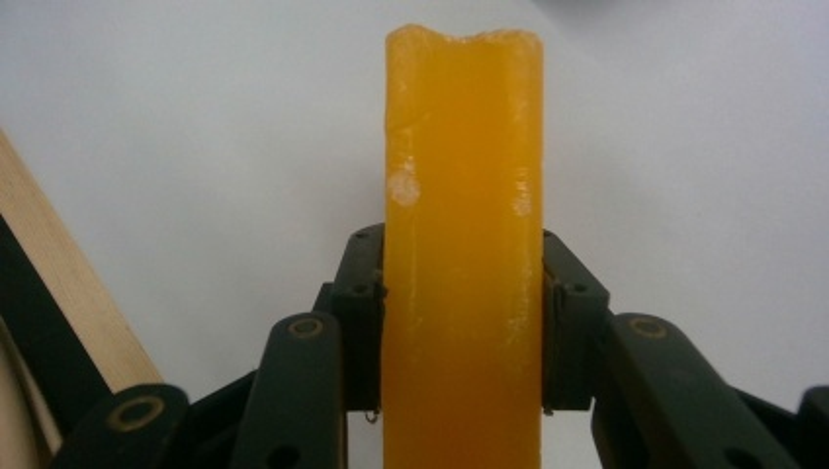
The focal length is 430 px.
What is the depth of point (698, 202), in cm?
18.9
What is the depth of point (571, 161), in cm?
19.2
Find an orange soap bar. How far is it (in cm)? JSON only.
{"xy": [462, 251], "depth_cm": 8.1}
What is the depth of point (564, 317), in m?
0.07
